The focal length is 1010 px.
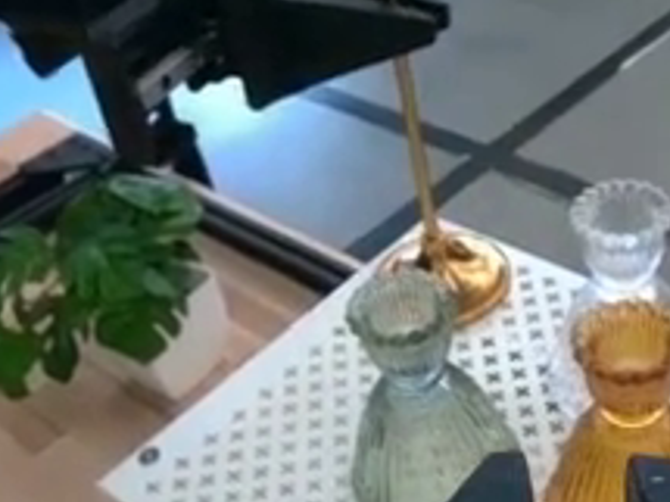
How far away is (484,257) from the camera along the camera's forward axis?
0.50 m

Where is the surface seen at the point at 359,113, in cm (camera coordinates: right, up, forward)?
(7.4, 34.0, 259.2)

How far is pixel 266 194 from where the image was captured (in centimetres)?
239.4

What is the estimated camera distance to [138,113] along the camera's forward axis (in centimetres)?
38.5

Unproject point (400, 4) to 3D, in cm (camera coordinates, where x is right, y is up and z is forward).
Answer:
(2.7, 9.3, 39.5)

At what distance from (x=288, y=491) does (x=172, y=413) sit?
261mm

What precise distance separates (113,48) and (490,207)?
1.86m

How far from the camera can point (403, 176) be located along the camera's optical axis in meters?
2.34

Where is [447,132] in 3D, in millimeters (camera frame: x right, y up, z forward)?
(277, 283, 2453)

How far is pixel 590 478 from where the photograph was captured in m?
0.34

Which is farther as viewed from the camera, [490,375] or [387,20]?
[490,375]

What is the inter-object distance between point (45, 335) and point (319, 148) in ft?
6.31

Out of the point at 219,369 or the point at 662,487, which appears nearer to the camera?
the point at 662,487

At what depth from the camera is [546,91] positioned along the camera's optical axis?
2508 millimetres

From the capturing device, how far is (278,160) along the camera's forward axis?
8.184ft

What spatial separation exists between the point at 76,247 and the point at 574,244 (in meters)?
1.56

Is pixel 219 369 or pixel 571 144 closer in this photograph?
pixel 219 369

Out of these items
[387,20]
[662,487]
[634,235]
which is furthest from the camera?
[387,20]

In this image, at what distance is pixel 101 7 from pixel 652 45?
2377 millimetres

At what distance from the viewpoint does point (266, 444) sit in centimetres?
43.6

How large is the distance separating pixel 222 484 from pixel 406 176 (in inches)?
76.51

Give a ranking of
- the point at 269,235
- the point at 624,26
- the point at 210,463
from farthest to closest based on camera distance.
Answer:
the point at 624,26
the point at 269,235
the point at 210,463

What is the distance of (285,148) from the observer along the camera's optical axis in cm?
254.0
